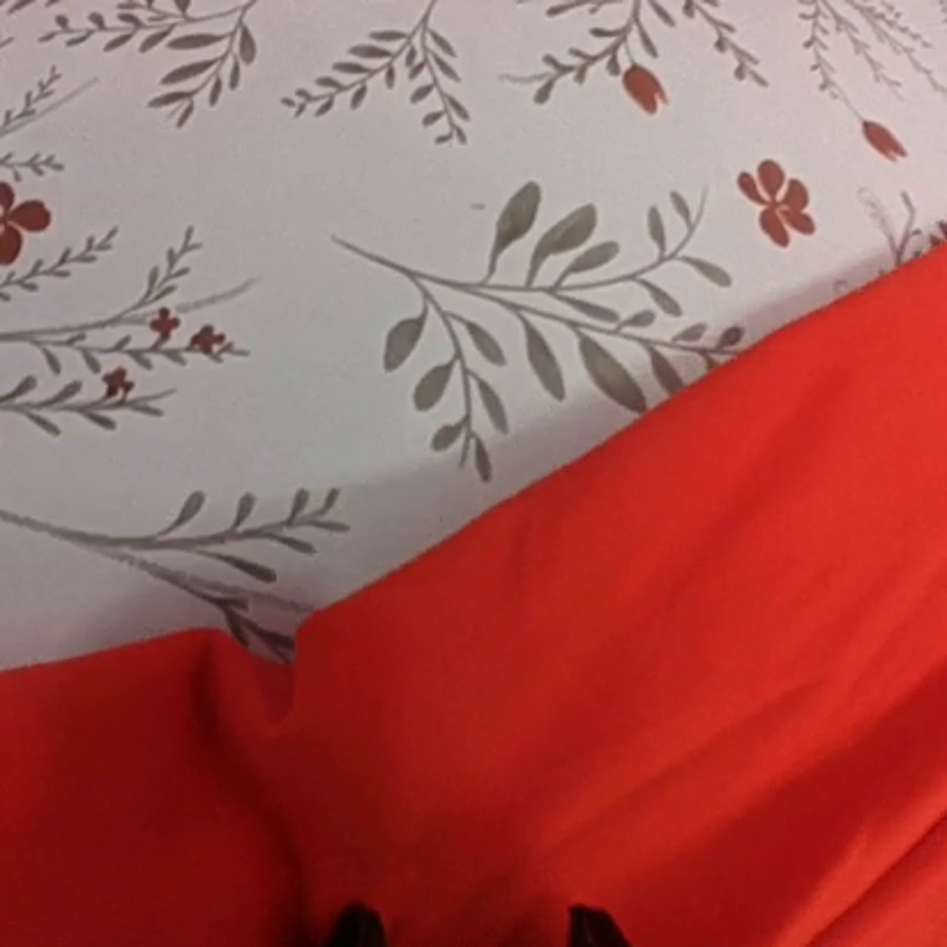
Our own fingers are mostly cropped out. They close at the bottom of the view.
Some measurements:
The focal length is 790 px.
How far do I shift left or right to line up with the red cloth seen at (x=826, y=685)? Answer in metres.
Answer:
0.053 m to the right
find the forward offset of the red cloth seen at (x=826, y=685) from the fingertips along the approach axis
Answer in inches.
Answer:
1.1 in
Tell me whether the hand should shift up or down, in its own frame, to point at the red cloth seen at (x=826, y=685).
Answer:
up
